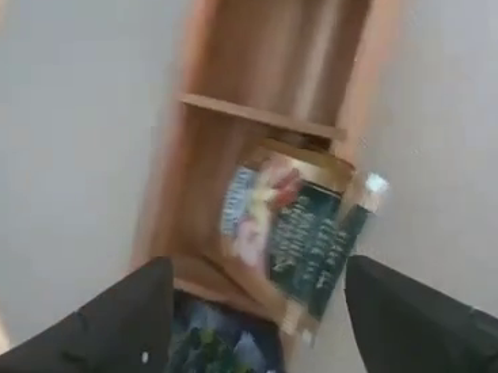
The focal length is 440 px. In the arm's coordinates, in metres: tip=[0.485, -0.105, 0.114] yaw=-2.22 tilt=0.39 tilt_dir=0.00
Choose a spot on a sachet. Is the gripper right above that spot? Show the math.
Sachet: at (293, 229)
Spot straight below the gripper: (286, 242)
Error right in the image ≈ 0.003 m
Error up in the image ≈ 0.005 m
Image right, in the arm's axes = (cos(yaw), sin(yaw)) = (cos(-2.22), sin(-2.22)) = (-0.605, -0.797)
Image up, in the arm's axes = (-sin(yaw), cos(yaw)) = (0.797, -0.605)
Move = error right × image right + error up × image up = 0.003 × (-0.605, -0.797) + 0.005 × (0.797, -0.605) = (0.002, -0.005) m
Target = tip + move = (0.485, -0.105) + (0.002, -0.005) = (0.487, -0.110) m
Length of the move = √(0.002² + (-0.005)²) = 0.005 m
Lined up (within 0.02 m)? 0.005 < 0.02, so yes
